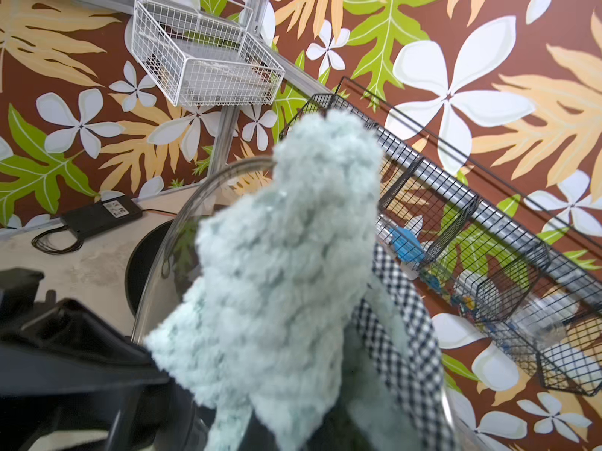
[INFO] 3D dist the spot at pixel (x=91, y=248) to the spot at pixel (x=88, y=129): 23.0 cm
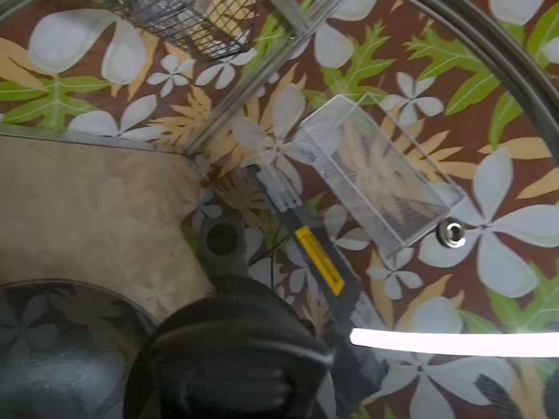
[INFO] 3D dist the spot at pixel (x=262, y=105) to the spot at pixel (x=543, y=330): 65.7 cm
